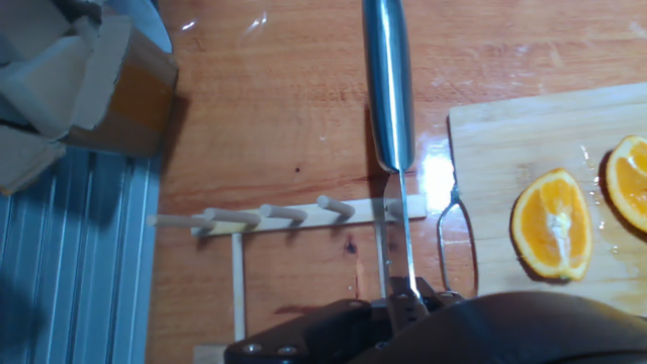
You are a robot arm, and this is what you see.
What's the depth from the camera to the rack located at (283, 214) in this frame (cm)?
That's 33.7 cm.
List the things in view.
Knife, gripper, cutting board, orange pieces, wooden pegged rack, cardboard box, blue ridged surface, wooden surface
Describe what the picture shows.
A gripper holds a metal-handled knife over a wooden surface, with a pegged wooden rack, a cutting board with cut orange pieces, and an open cardboard box nearby.
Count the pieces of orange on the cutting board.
Two
